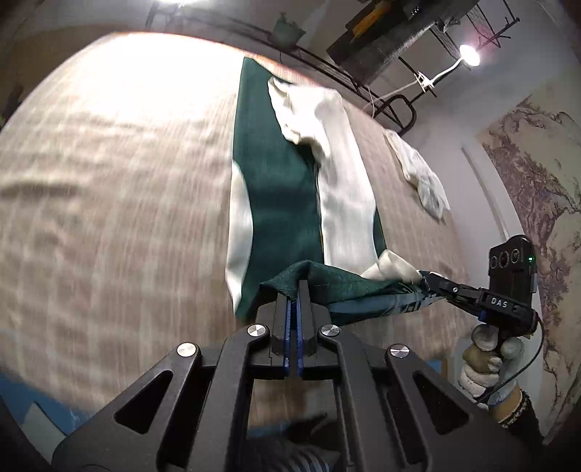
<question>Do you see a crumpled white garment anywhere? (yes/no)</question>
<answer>Yes.</answer>
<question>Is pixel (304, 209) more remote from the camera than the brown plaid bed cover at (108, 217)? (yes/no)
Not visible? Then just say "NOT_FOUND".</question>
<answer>Yes.</answer>
